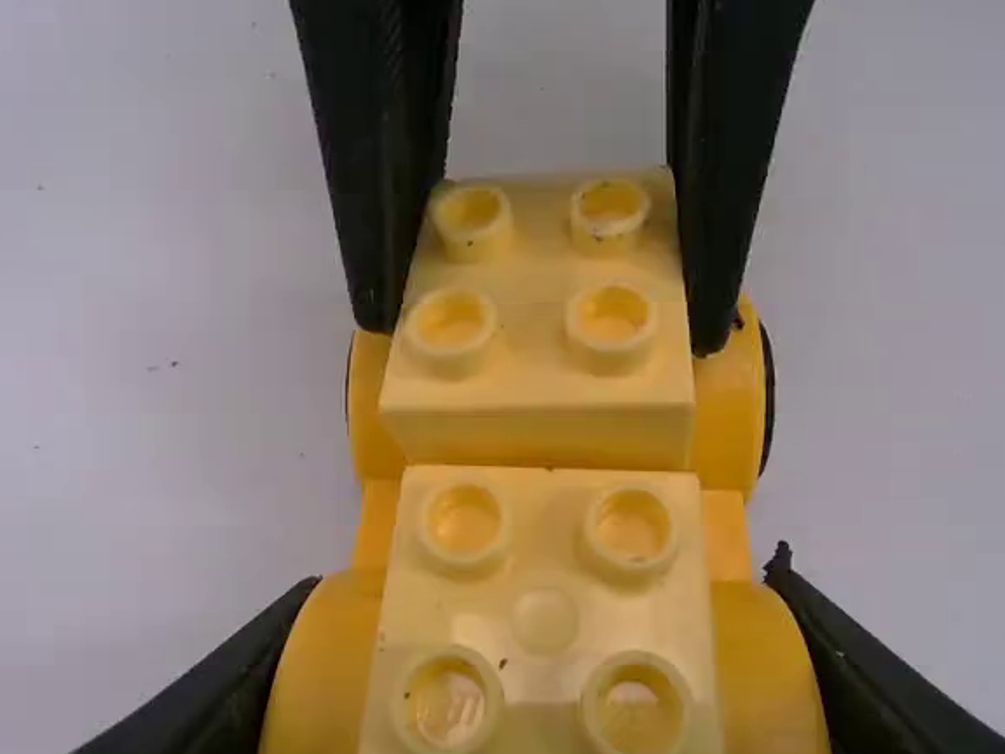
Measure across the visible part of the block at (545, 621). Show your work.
Physical span ≈ 3.2 cm
Endpoints: (381, 621), (712, 621)
Span in the image = 712 − 381 = 331 px
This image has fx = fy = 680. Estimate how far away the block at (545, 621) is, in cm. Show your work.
Depth = focal length × physical span / span in the image = 680 × 3.2 / 331 = 6.6 cm
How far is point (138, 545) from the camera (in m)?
0.11
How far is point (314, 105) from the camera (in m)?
0.07
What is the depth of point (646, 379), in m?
0.07
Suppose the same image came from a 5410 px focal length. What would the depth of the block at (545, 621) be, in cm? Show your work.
Depth = focal length × physical span / span in the image = 5410 × 3.2 / 331 = 52.3 cm
